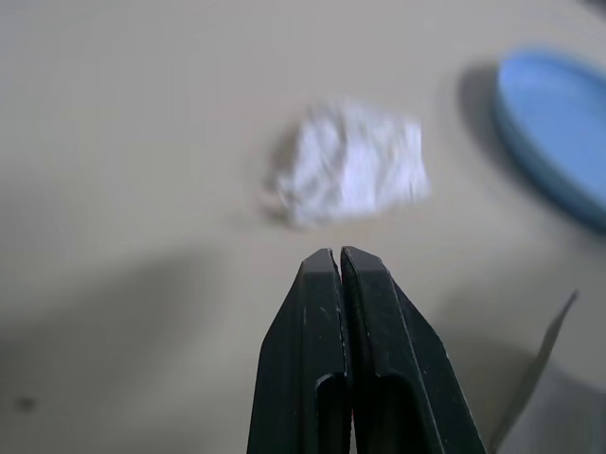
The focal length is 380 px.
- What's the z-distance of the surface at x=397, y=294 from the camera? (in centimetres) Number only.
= 7.4
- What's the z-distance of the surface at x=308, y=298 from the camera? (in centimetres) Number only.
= 7.1
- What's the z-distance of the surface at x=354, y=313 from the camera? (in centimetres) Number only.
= 7.1
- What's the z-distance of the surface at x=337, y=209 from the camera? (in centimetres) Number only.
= 19.0
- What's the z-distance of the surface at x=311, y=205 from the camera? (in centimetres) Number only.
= 18.6
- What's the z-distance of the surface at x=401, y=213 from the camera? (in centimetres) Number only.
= 20.5
